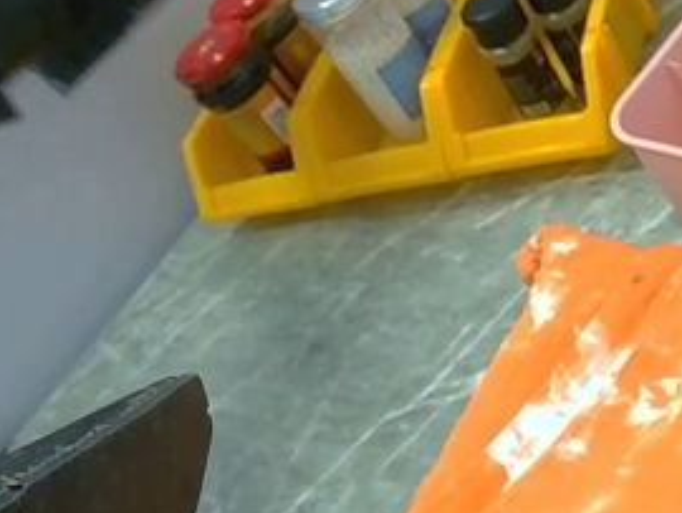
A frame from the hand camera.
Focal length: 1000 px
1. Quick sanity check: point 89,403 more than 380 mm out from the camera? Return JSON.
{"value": true}
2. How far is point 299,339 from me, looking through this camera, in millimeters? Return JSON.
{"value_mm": 710}
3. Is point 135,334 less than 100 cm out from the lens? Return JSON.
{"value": true}
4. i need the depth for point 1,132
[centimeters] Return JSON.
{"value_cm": 85.0}
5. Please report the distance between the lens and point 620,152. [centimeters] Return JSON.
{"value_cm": 64.1}
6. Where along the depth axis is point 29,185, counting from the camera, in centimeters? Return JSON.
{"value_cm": 87.0}
